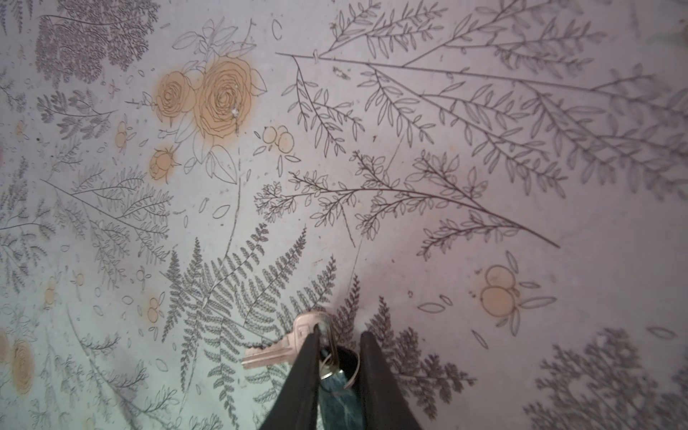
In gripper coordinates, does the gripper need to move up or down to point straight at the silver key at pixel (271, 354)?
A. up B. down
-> B. down
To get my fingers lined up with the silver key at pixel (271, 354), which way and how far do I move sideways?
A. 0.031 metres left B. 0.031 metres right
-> A. 0.031 metres left
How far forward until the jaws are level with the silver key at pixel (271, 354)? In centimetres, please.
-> 1.1 centimetres
